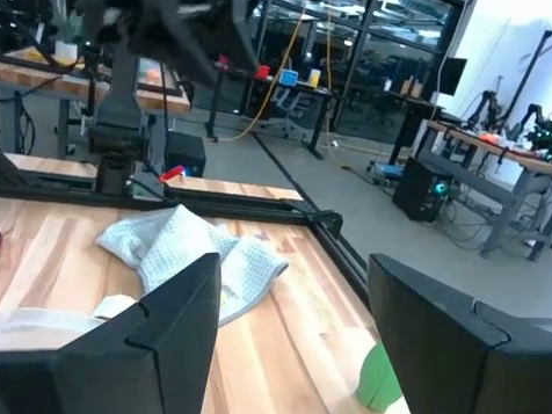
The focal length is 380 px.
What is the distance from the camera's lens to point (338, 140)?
17.956 feet

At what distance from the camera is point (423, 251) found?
3052 mm

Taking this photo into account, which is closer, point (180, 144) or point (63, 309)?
point (63, 309)

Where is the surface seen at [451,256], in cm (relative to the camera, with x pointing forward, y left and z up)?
(310.1, -142.5, -40.4)

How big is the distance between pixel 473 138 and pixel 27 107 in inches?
153.24

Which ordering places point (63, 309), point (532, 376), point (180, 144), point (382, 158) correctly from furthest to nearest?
point (382, 158) → point (180, 144) → point (63, 309) → point (532, 376)

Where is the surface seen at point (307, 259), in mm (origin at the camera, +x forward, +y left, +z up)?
(643, -53, -88)

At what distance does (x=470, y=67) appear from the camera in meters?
4.53

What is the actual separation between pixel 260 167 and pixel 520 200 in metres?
2.34

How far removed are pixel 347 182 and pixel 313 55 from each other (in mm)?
1856

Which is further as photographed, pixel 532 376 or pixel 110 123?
pixel 110 123

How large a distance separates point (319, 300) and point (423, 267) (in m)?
2.49

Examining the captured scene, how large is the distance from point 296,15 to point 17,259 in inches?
190.25

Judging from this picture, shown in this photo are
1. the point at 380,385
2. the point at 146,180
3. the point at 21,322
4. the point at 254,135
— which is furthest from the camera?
the point at 254,135

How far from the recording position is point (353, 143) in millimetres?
5584

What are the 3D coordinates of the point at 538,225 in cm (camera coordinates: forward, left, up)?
(369.0, -253.9, -17.9)

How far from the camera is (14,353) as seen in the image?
0.04 meters

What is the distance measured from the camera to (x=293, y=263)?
61.6 centimetres

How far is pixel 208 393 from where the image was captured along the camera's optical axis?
1.174 feet

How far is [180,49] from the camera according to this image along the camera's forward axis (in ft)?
0.98

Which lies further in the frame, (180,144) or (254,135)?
(254,135)

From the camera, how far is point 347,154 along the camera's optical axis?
5269 mm

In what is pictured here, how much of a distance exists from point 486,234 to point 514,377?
4041 mm
